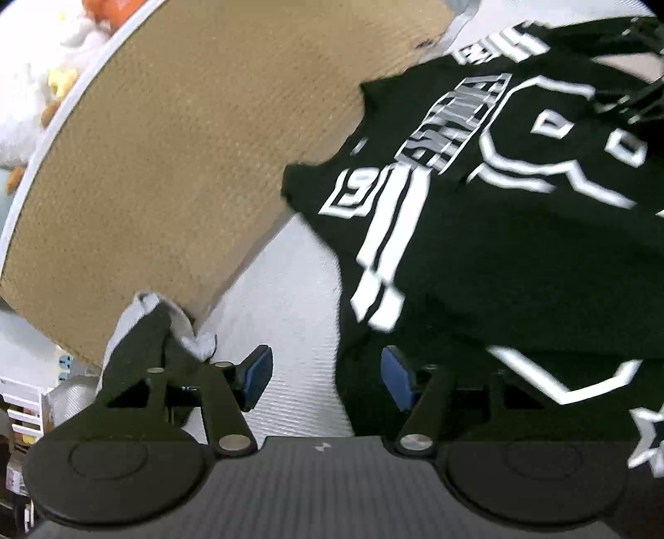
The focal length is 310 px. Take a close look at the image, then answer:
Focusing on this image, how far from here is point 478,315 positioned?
7.71 inches

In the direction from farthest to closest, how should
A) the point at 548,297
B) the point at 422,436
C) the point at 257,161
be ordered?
1. the point at 257,161
2. the point at 548,297
3. the point at 422,436

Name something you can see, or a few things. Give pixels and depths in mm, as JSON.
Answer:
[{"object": "black shirt", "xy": [518, 231], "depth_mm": 201}, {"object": "tan woven headboard", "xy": [174, 166], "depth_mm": 395}, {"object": "crumpled grey-and-black garment", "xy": [167, 331], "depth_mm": 368}, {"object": "pale woven bedcover", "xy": [289, 315], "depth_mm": 335}]

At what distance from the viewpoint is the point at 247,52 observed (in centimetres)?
36.2

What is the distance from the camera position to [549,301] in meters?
0.164

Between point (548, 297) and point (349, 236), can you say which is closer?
point (548, 297)

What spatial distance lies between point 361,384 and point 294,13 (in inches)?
20.20

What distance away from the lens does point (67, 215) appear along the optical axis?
355mm

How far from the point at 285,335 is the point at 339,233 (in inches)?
4.76

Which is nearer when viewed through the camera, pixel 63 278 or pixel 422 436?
pixel 422 436

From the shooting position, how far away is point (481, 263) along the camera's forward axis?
0.214 metres

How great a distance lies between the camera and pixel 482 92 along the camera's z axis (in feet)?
0.949

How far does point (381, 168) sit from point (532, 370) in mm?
271

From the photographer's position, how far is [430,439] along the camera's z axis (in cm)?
6.1

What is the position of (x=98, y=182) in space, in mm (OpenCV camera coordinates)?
(-343, -143, 359)

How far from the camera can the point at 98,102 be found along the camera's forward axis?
30.8cm

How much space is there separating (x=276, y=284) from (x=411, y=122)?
0.263 meters

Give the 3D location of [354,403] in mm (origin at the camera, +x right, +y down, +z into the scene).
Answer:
(20, 95, 224)
